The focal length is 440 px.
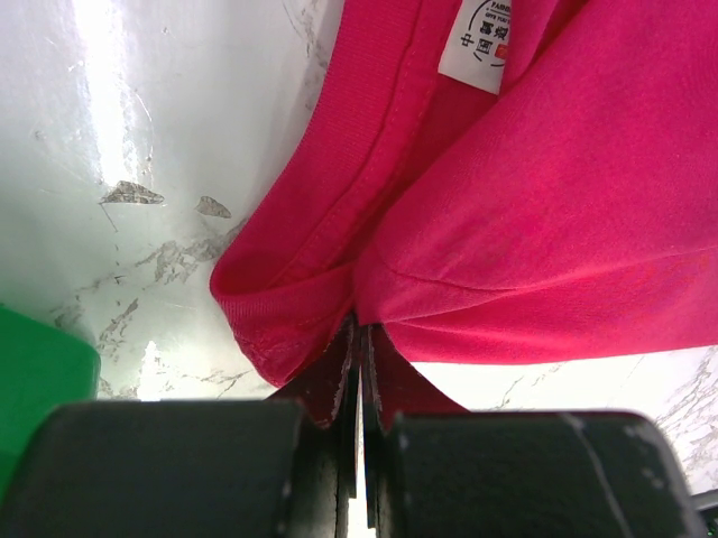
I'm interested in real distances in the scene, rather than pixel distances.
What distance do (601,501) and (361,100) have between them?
0.328ft

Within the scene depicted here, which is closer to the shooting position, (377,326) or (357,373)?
(357,373)

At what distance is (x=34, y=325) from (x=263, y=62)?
0.093m

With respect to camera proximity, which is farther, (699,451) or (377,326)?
(699,451)

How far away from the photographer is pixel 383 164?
0.387ft

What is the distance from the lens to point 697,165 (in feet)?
0.449

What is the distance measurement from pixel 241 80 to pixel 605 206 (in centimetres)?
11.3

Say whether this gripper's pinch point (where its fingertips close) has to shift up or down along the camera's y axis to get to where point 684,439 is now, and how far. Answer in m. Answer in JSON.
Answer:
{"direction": "down", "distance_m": 0.111}

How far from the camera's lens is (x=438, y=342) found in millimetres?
162

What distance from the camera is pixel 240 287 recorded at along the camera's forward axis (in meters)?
0.132

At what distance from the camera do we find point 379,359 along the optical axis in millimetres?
103

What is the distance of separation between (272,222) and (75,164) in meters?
0.049

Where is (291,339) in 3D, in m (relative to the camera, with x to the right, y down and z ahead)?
(-0.024, 0.022, 0.141)

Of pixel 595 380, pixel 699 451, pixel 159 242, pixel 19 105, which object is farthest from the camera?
pixel 699 451

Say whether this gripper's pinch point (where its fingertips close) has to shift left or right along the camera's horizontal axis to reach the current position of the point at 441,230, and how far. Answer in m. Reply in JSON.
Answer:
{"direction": "right", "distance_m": 0.022}

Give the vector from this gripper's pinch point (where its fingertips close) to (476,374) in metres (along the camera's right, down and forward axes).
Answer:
(0.052, 0.029, 0.052)

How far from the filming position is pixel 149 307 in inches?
5.19

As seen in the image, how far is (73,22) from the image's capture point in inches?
3.48

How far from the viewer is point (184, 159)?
11.0cm

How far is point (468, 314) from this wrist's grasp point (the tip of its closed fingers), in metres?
0.038

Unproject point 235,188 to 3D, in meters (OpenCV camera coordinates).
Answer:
(-0.035, -0.022, 0.118)

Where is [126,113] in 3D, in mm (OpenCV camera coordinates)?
(-55, -36, 100)

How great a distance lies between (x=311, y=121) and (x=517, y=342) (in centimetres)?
11.5

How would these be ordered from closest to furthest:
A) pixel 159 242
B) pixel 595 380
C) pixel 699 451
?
pixel 159 242 → pixel 595 380 → pixel 699 451

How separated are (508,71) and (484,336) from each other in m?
0.095

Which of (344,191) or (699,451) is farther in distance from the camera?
(699,451)

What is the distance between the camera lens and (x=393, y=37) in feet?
0.336
